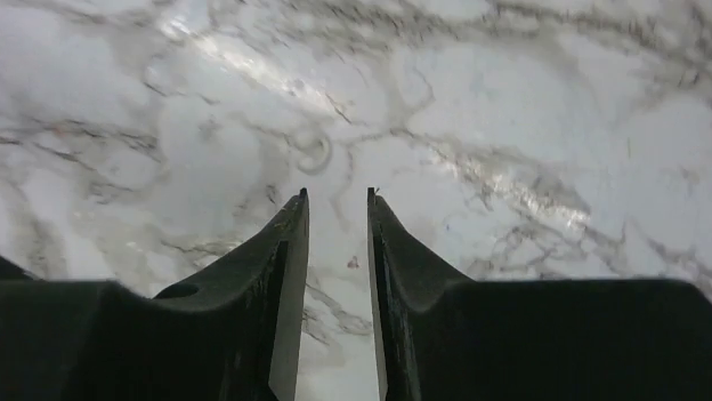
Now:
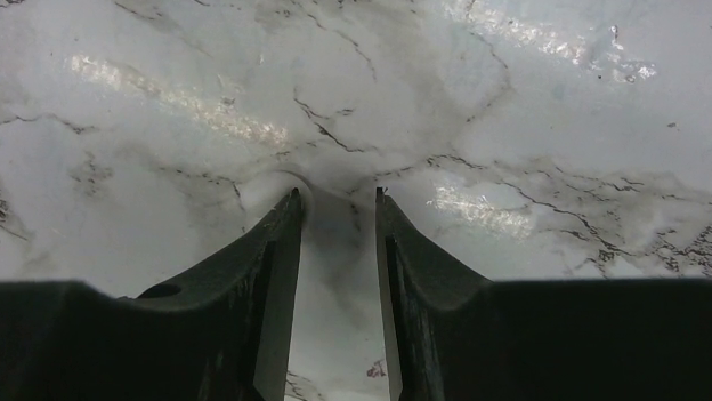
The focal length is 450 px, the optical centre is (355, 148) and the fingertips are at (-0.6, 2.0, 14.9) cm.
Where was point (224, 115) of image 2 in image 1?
[286, 99]
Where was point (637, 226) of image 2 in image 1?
[501, 176]
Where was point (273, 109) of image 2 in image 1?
[312, 97]
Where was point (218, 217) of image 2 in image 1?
[275, 156]
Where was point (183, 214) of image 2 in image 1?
[255, 152]
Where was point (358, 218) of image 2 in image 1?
[352, 162]
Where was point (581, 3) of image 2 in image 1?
[465, 61]
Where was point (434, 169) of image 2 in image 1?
[393, 136]
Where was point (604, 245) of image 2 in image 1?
[484, 185]
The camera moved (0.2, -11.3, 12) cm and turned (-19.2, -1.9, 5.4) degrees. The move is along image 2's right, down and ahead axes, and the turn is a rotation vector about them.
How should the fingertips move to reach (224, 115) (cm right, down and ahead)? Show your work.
Match in image 1: (286, 99)
Lens distortion: small
Without the rotation = (286, 99) rotated by (19.2, 1.9, -5.4) degrees = (283, -58)
Shift in y = -58 − 115 = -173 px
Pixels from centre = -58 − 148 = -206 px
Depth = (focal length × move down − pixels from centre × move ahead) ÷ shift = (450 × (-11.3) − (-206) × 12) ÷ (-173) = (-5085 − (-2472)) ÷ (-173) = -2613 ÷ (-173) = 15.1 cm
Right of the camera = (x − centre x) × depth ÷ focal length = (224 − 355) × 15.1 ÷ 450 = -4.4 cm
Down from the camera = (y − centre y) × depth ÷ focal length = (115 − 148) × 15.1 ÷ 450 = -1.1 cm
From the fingertips = (right, down, depth) − fingertips = (-4.4, -1.1, 15.1) − (-0.6, 2.0, 14.9) = (-3.8, -3.1, 0.2) cm
Would closing now pinch that exact spot? no
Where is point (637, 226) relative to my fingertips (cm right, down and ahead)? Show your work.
Match in image 1: (501, 176)
Lens distortion: small
Without the rotation = (501, 176) rotated by (19.2, 1.9, -5.4) degrees = (519, 6)
Shift in y = 6 − 226 = -220 px
Pixels from centre = 6 − 148 = -142 px
Depth = (focal length × move down − pixels from centre × move ahead) ÷ shift = (450 × (-11.3) − (-142) × 12) ÷ (-220) = (-5085 − (-1704)) ÷ (-220) = -3381 ÷ (-220) = 15.4 cm
Right of the camera ≈ 9.8 cm
Down from the camera ≈ 2.7 cm
From the fingertips = (right, down, depth) − fingertips = (9.8, 2.7, 15.4) − (-0.6, 2.0, 14.9) = (10.4, 0.7, 0.5) cm
Would closing now pinch that exact spot? no
